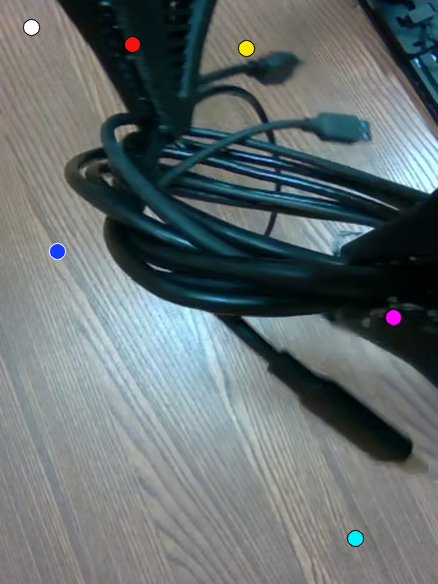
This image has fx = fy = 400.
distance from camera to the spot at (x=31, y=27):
52.0 centimetres
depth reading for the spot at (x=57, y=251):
47.3 centimetres
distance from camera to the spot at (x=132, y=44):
13.0 centimetres
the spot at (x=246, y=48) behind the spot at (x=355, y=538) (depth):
8.4 centimetres
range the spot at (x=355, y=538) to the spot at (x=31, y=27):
73.8 centimetres
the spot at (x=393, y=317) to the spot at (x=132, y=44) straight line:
12.3 centimetres
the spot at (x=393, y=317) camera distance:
6.9 centimetres
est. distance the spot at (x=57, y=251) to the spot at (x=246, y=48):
35.1 centimetres
